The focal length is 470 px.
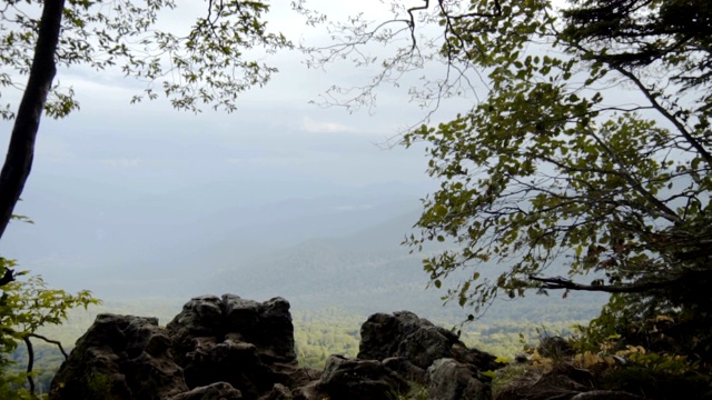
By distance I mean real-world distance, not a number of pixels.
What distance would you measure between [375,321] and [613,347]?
612 cm

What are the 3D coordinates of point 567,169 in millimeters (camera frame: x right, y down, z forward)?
(2754, -398, 6152)

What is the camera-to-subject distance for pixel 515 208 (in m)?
5.73

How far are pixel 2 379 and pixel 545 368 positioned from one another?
529 centimetres

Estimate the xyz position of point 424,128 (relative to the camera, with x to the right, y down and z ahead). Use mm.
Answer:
(939, -985, 6500)

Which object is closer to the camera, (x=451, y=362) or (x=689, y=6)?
(x=689, y=6)

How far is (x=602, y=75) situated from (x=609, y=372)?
10.7 feet

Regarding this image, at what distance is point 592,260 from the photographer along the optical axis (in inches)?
194

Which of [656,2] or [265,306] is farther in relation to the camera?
[265,306]

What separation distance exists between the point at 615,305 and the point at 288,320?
7.37 m

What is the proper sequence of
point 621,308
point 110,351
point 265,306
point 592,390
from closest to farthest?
point 592,390 → point 621,308 → point 110,351 → point 265,306

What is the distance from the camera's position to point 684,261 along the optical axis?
4.48 metres

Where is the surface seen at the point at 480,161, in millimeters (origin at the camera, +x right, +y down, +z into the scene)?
(1576, -488, 6016)

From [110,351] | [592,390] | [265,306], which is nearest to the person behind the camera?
[592,390]

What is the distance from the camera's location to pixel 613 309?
590 cm

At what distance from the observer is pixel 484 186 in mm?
5910

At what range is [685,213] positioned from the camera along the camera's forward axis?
17.8 ft

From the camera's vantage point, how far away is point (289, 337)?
1089 cm

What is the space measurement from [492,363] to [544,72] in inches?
213

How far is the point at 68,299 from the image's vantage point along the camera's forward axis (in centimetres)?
579

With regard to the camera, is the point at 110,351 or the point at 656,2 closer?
the point at 656,2

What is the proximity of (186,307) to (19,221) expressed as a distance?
6301mm

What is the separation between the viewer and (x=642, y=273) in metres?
4.50
